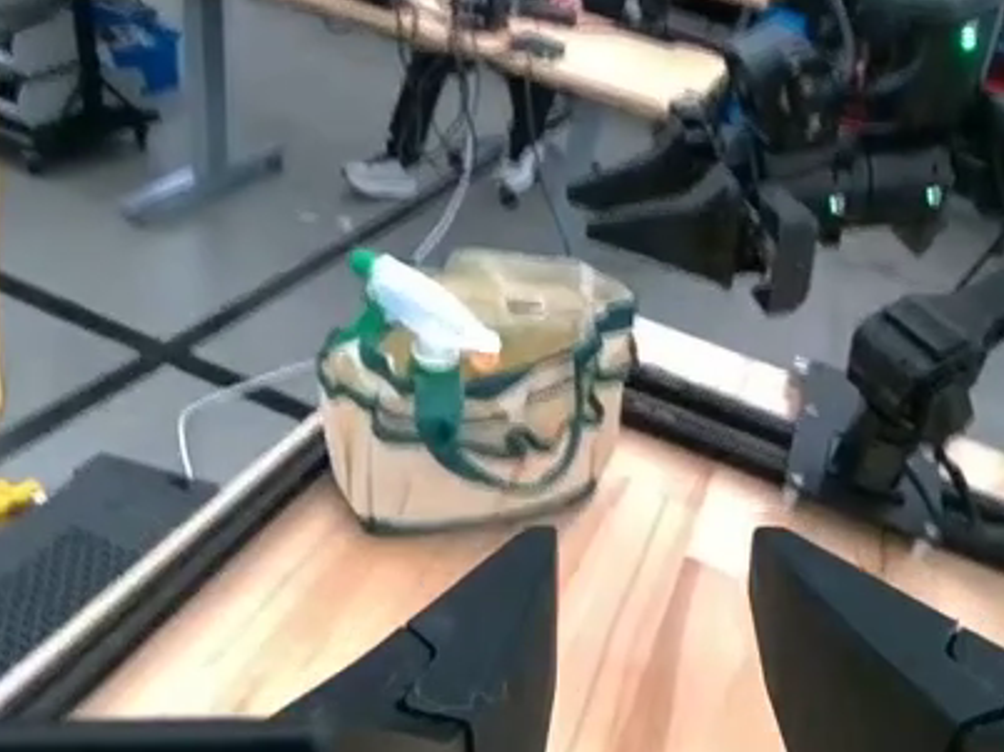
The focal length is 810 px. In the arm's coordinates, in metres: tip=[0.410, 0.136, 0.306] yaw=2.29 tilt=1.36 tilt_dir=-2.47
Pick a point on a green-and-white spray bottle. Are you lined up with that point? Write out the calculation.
Green-and-white spray bottle: at (410, 301)
Where the gripper would land if lowered vertically: below the image
Gap right in the image ≈ -0.084 m
Gap up in the image ≈ 0.338 m
Image right, in the arm's axes = (cos(yaw), sin(yaw)) = (cos(2.29), sin(2.29)) = (-0.659, 0.752)
Image up, in the arm's axes = (-sin(yaw), cos(yaw)) = (-0.752, -0.659)
Move = gap right × image right + gap up × image up = -0.084 × (-0.659, 0.752) + 0.338 × (-0.752, -0.659) = (-0.199, -0.286) m
New position = tip + move = (0.410, 0.136) + (-0.199, -0.286) = (0.211, -0.150) m
Length of the move = √((-0.199)² + (-0.286)²) = 0.348 m
Lined up (within 0.02 m)? 0.348 ≥ 0.02, so no
